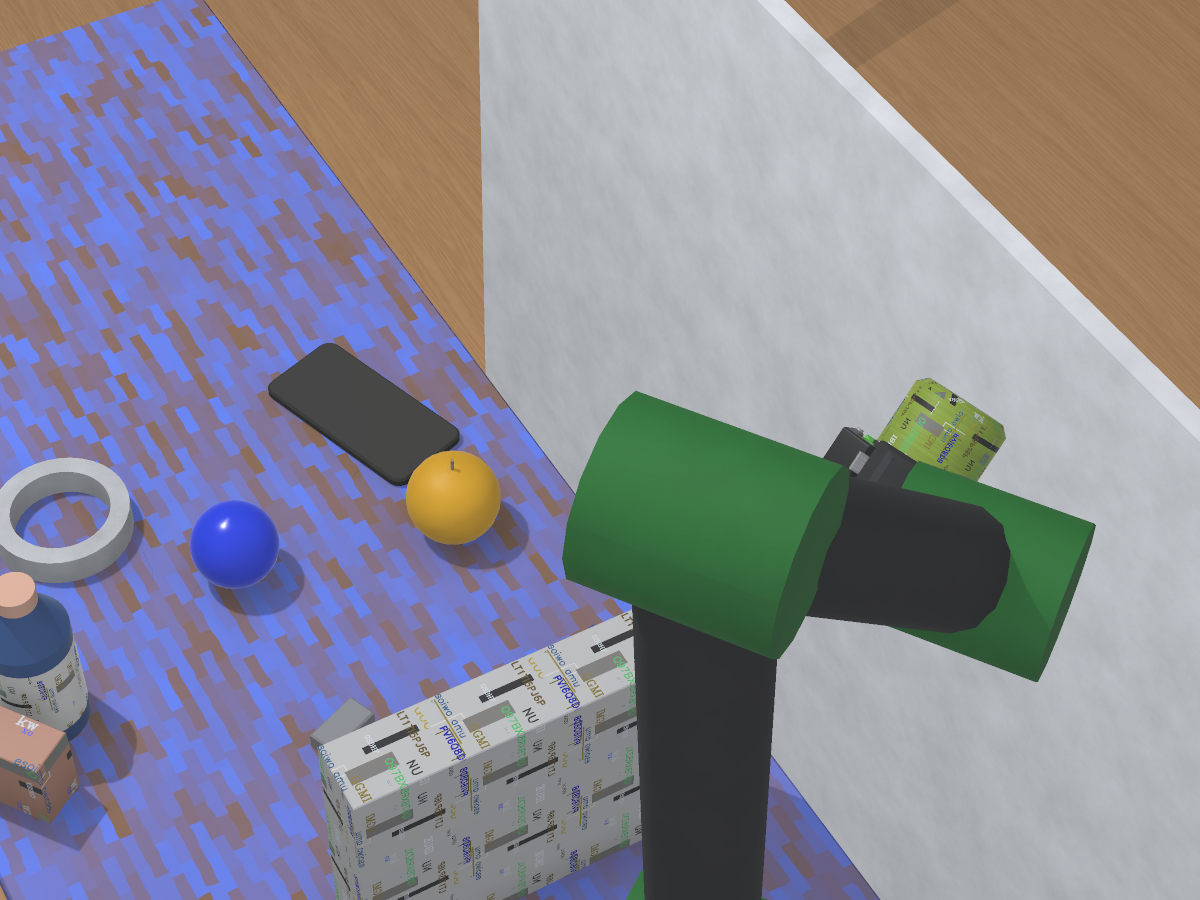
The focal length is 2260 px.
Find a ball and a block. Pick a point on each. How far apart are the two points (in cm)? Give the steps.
Ball: at (234, 544), depth ≈ 166.3 cm
Block: at (342, 723), depth ≈ 161.3 cm
Difference across the image ≈ 15.2 cm
Depth difference = 166.3 − 161.3 = 5.0 cm
Straight-line distance = √(difference across the image² + depth difference²) = √(15.2² + 5.0²) = 16.0 cm
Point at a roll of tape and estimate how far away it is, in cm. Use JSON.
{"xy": [75, 555], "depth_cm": 169.7}
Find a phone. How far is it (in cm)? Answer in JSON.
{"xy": [363, 413], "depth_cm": 182.0}
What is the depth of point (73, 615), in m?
1.690
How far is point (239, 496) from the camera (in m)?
1.770
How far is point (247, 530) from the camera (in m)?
1.667
